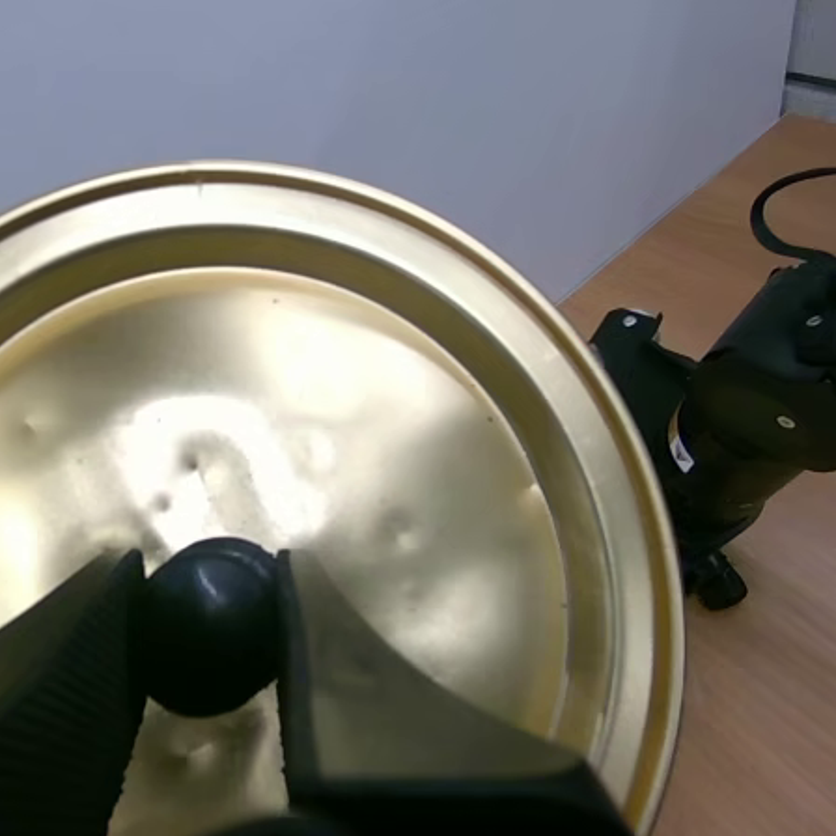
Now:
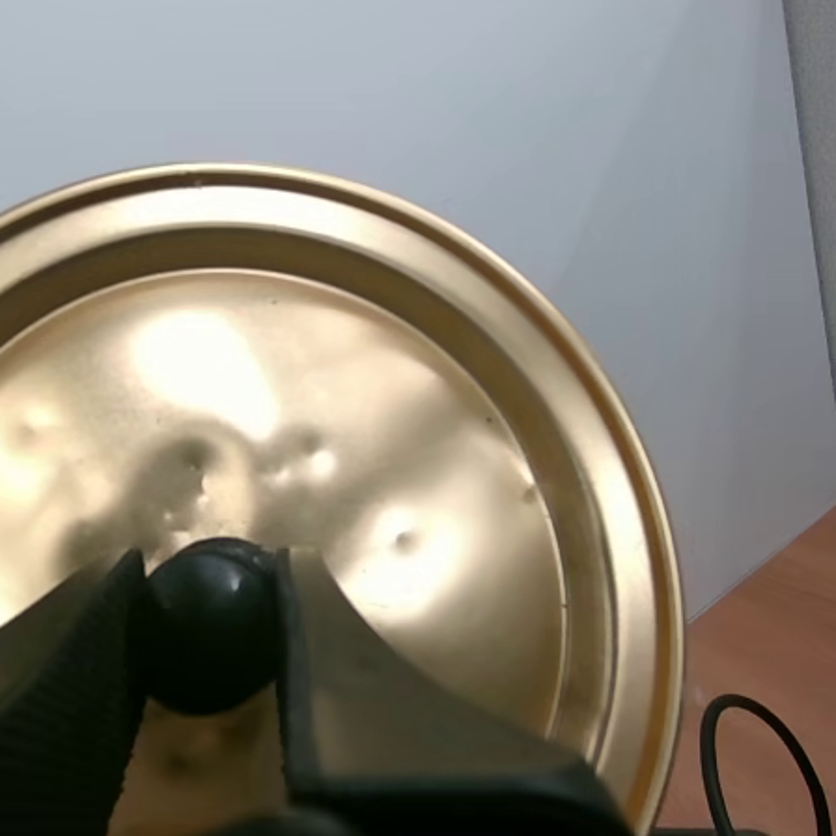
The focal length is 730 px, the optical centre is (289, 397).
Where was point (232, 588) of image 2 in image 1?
moved
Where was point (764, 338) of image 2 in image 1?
out of view
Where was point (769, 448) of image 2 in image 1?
[716, 56]
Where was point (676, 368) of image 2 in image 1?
out of view
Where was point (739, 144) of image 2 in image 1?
out of view
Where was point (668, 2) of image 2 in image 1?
out of view
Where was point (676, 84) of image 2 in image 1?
out of view
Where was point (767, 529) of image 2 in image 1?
[693, 161]
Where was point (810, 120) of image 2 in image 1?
out of view
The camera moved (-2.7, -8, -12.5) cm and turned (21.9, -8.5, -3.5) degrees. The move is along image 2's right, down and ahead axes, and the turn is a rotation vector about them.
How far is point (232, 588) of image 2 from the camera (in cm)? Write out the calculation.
In image 1: it moved, so can't triangulate
Estimated depth ≈ 11.6 cm
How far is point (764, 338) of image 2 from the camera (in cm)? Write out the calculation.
In image 1: out of view, so can't triangulate
Estimated depth ≈ 68.0 cm
